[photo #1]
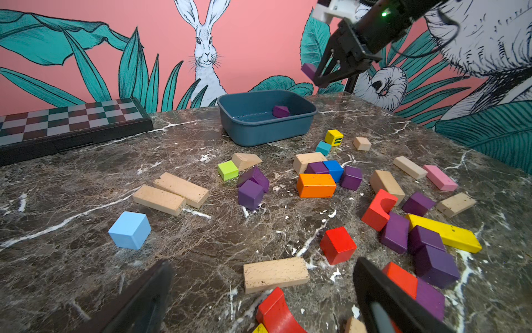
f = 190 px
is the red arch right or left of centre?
right

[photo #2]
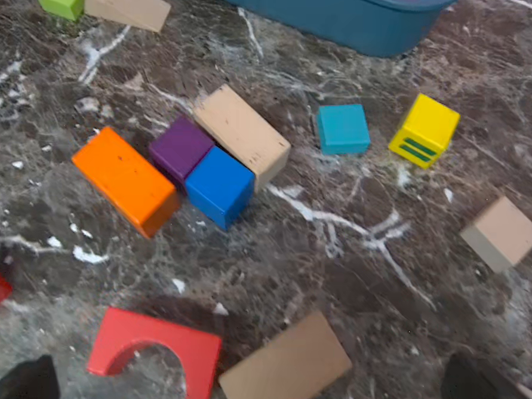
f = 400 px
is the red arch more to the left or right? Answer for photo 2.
left

